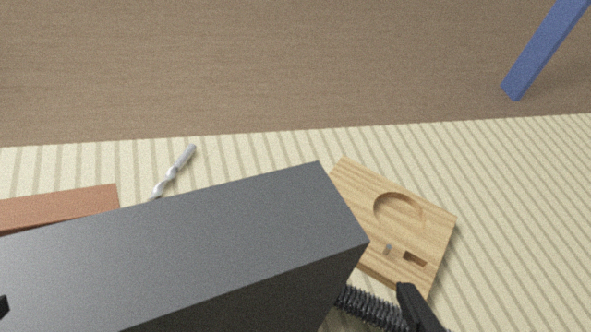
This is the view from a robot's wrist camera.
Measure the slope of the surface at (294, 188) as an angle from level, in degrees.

0

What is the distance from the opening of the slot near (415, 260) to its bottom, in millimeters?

8

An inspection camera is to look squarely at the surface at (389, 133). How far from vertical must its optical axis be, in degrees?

0

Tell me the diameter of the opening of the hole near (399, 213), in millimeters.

44

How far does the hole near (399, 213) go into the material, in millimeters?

8

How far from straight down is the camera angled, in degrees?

43

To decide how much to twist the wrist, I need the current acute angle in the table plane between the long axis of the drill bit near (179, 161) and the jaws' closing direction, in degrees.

68

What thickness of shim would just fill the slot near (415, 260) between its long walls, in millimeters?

9

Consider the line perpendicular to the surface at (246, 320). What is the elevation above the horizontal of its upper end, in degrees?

0

